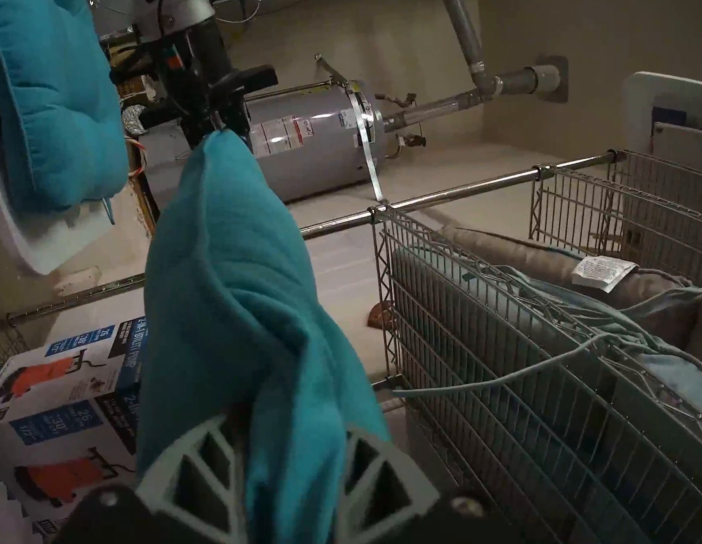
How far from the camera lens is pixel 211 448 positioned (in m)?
0.09

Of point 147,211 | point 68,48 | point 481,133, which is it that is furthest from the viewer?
point 481,133

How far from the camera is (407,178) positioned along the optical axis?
2.68m

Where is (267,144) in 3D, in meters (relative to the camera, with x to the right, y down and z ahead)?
(-0.457, -0.732, 2.228)

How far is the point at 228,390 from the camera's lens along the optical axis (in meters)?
0.11

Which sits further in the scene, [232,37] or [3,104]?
[232,37]

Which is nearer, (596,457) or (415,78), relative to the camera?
(596,457)

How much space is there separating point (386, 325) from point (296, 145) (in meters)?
1.67

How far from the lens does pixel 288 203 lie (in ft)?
8.43

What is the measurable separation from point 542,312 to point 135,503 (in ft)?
1.44

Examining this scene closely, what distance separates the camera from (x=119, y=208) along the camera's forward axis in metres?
1.92

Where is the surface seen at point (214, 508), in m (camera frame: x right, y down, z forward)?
(-0.028, 0.050, 0.074)

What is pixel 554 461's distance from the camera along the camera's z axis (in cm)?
46.0

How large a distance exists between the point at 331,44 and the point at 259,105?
792mm

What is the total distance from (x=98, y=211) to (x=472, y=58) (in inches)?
89.67

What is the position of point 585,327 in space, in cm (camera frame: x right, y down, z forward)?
(22.2, 4.9, 37.4)

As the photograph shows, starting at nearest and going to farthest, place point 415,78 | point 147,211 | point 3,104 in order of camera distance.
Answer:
point 3,104 → point 147,211 → point 415,78

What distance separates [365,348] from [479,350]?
0.66m

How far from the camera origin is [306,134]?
2.29 metres

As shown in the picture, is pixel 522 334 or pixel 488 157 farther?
pixel 488 157

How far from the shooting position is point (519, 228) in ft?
5.98

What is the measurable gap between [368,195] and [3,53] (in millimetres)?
2217

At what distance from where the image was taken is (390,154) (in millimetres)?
2696
